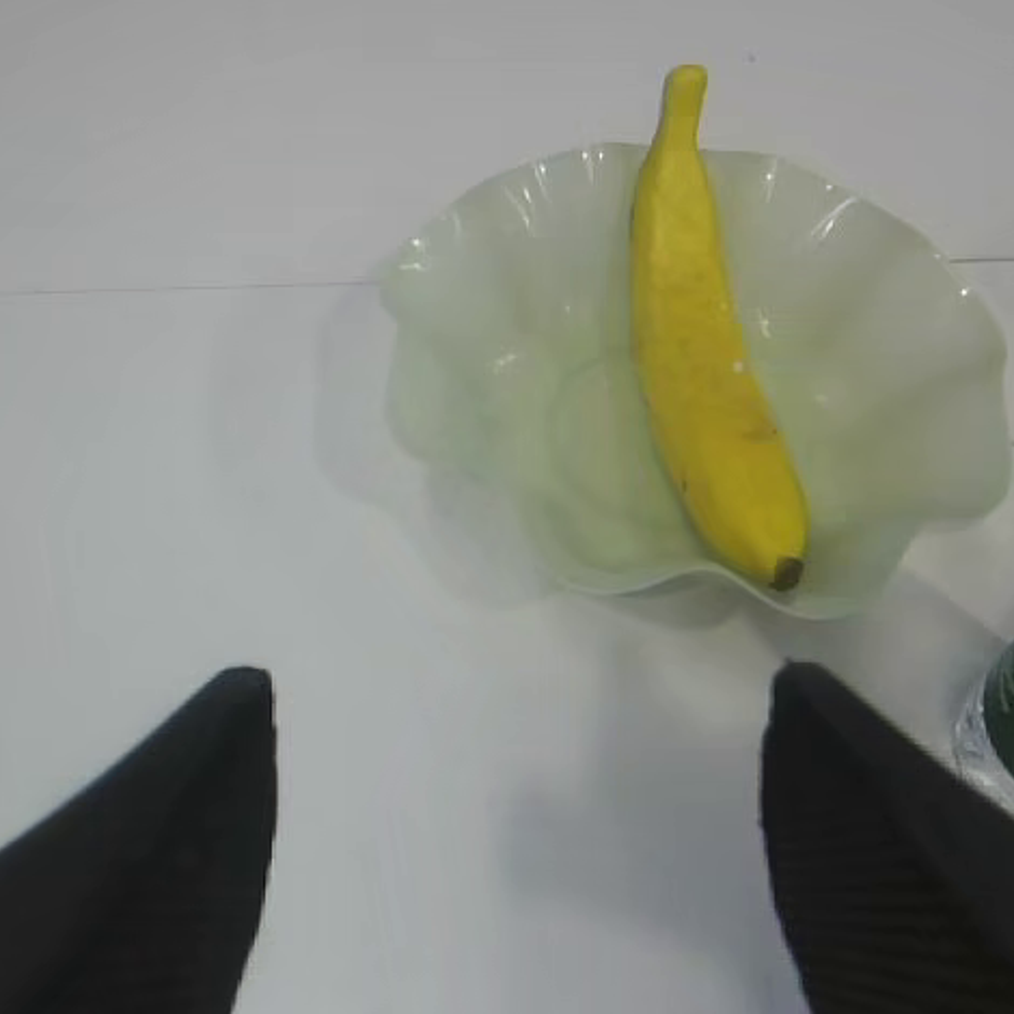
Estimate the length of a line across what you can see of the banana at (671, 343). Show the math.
Physical span ≈ 4.1 cm
Edges: (634, 352), (741, 327)
Span in the image = √((741 − 634)² + (352 − 327)²) = 110 px
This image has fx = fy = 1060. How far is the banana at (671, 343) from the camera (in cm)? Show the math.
Distance = focal length × physical span ÷ span in the image = 1060 × 4.1 ÷ 110 = 39.5 cm
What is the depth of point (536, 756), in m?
0.329
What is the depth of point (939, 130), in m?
0.546
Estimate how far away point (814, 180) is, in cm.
42.5
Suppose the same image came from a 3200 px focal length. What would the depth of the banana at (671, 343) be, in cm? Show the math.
Distance = focal length × physical span ÷ span in the image = 3200 × 4.1 ÷ 110 = 119.3 cm
